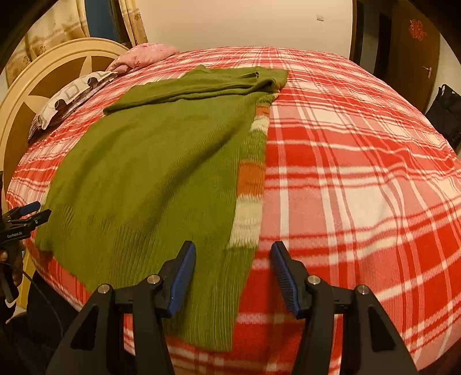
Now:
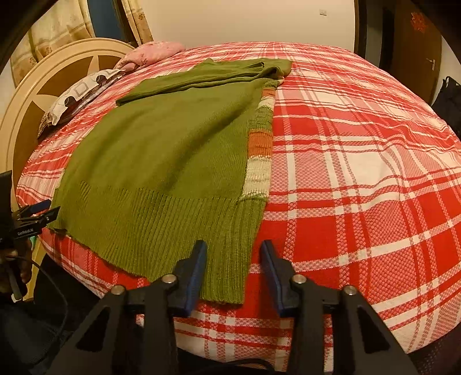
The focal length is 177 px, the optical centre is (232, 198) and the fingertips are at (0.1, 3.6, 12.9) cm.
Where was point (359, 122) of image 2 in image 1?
[359, 147]
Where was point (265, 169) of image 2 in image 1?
[255, 212]
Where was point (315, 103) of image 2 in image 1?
[312, 123]
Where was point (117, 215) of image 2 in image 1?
[102, 250]
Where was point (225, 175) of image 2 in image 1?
[212, 216]
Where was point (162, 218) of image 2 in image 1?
[145, 261]
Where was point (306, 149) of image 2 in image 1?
[302, 186]
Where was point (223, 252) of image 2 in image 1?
[210, 304]
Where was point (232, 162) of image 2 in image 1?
[221, 201]
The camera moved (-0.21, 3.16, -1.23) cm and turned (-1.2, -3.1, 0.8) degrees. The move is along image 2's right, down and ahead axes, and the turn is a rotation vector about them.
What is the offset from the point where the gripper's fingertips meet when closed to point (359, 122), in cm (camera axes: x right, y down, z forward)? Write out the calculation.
In image 1: (359, 147)
Lens distortion: too large to triangulate
Depth by eye: about 16.9 cm
Right of the camera: about 16.5 cm
Down from the camera: about -9.8 cm
From the fingertips = (right, down, depth) - fingertips = (16.5, -9.8, 16.9) - (0.1, 3.6, 12.9) = (16.4, -13.4, 4.0) cm
Would closing now pinch that exact spot? no
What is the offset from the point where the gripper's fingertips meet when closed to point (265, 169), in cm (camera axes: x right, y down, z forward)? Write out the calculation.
In image 1: (255, 212)
Lens distortion: small
Corrected for the turn = (255, 212) rotated by (1.2, 3.1, -0.8) degrees = (265, 208)
Shift in y = 208 - 169 = 39 px
Pixels from centre = 208 - 198 = 10 px
Depth = (focal length * move down - pixels from centre * move ahead) / shift = (177 * 3.16 - 10 * (-1.23)) / 39 = (559.32 - (-12.3)) / 39 = 571.62 / 39 = 14.7 cm
Right of the camera = (x - centre x) * depth / focal length = (265 - 232) * 14.7 / 177 = 2.7 cm
Down from the camera = (y - centre y) * depth / focal length = (169 - 198) * 14.7 / 177 = -2.4 cm
From the fingertips = (right, down, depth) - fingertips = (2.7, -2.4, 14.7) - (0.1, 3.6, 12.9) = (2.6, -6.0, 1.8) cm
Would closing now pinch that exact spot? no
